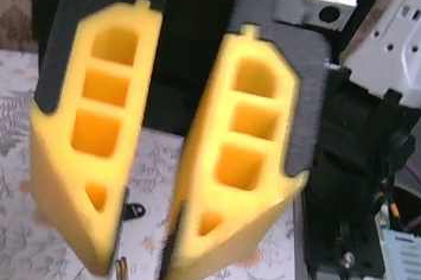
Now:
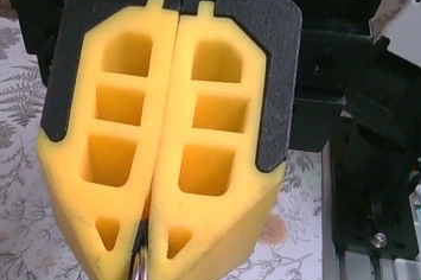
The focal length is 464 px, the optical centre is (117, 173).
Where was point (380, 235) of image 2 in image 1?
[348, 255]
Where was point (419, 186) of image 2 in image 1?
[384, 207]
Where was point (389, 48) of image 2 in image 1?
[351, 78]
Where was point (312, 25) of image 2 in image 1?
hidden
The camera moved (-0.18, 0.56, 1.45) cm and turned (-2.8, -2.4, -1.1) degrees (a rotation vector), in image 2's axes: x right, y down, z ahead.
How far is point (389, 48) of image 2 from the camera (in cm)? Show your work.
Match in image 1: (351, 78)
Lens distortion: small
With the camera's turn undone = (351, 78) rotated by (2.8, 2.4, 1.1) degrees = (381, 57)
Parallax in y = 57 - 48 = 9 px, too small to triangulate
Depth by eye ≈ 37.9 cm
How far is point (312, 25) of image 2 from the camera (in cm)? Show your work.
Match in image 1: hidden, so can't triangulate
Depth by eye ≈ 12.7 cm
